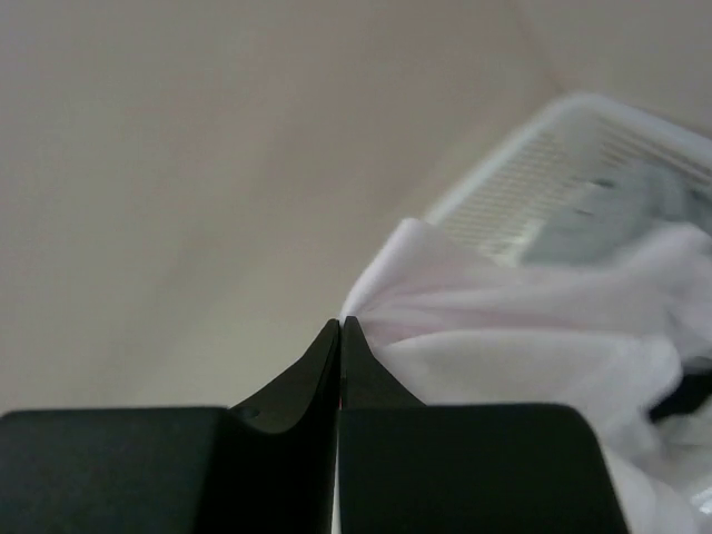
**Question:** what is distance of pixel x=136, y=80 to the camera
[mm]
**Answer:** 349 mm

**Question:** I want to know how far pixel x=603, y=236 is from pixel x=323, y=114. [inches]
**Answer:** 10.8 in

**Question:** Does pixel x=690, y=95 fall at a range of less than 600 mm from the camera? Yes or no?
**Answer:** Yes

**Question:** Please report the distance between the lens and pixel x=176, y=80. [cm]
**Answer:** 35.9 cm

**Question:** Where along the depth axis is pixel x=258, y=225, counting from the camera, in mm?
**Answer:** 466 mm

